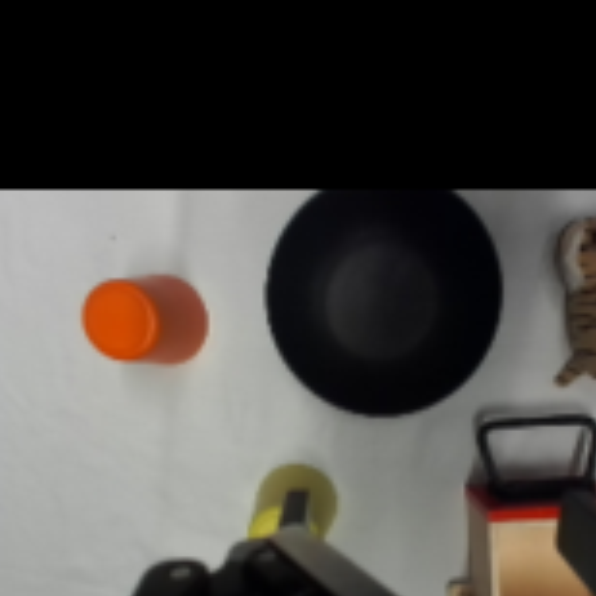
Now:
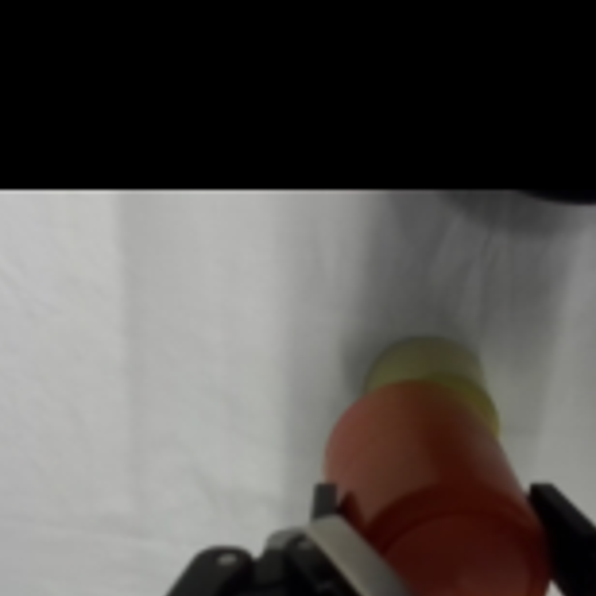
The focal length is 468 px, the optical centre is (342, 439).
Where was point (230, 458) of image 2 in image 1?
[165, 535]
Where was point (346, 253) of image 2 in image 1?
[248, 411]
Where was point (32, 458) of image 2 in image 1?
[25, 526]
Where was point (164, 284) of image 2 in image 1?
[128, 420]
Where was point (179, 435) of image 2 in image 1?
[131, 517]
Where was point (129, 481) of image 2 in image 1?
[93, 546]
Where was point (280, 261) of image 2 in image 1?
[205, 412]
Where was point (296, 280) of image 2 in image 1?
[215, 425]
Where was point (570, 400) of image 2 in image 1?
[392, 512]
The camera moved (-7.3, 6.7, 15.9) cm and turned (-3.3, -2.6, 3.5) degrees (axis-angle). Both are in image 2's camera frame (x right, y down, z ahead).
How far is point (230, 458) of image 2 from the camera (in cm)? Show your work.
Same point in image 1: (165, 535)
Lens distortion: small
Corrected for the turn = (165, 535) rotated by (3.3, 2.6, -3.5) degrees = (196, 516)
Parallax in y = 516 - 458 = 58 px
Pixels from centre = 516 - 439 = 77 px
Depth = (focal length × move down - pixels from centre × move ahead) / parallax = (468 × 6.7 - 77 × 15.9) / 58 = (3135.6 - 1224.3) / 58 = 1911.3 / 58 = 33.0 cm
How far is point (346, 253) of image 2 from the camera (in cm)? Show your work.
Same point in image 1: (248, 411)
Lens distortion: small
Corrected for the turn = (248, 411) rotated by (3.3, 2.6, -3.5) degrees = (267, 389)
Parallax in y = 389 - 253 = 136 px
Pixels from centre = 389 - 439 = -50 px
Depth = (focal length × move down - pixels from centre × move ahead) / parallax = (468 × 6.7 - (-50) × 15.9) / 136 = (3135.6 - (-795)) / 136 = 3930.6 / 136 = 28.9 cm
